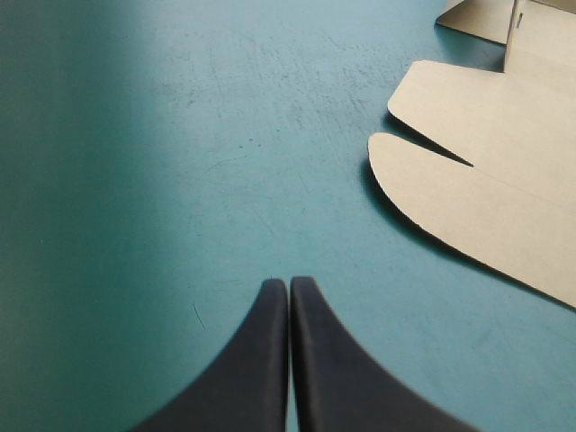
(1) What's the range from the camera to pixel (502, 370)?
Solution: about 0.28 metres
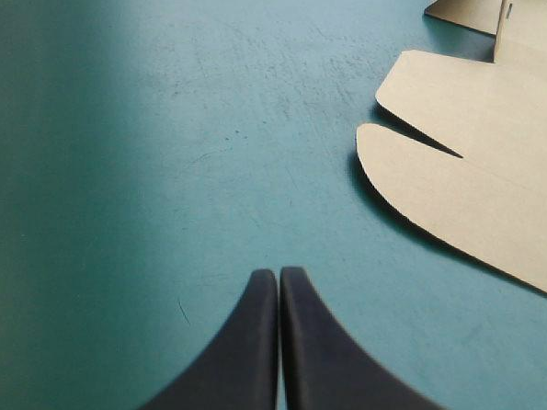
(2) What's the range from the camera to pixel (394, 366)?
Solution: about 0.28 metres
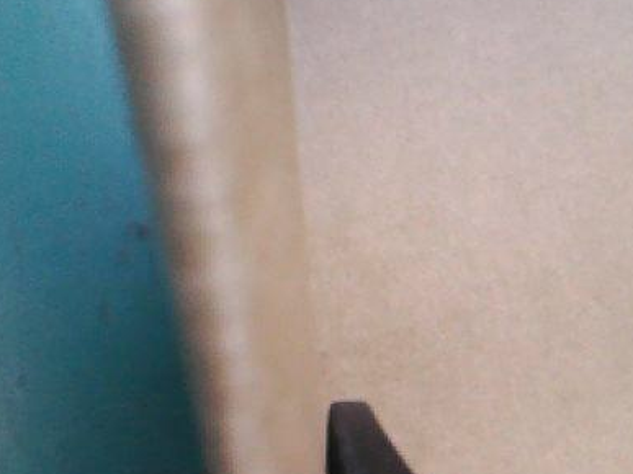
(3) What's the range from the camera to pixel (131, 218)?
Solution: about 0.18 metres
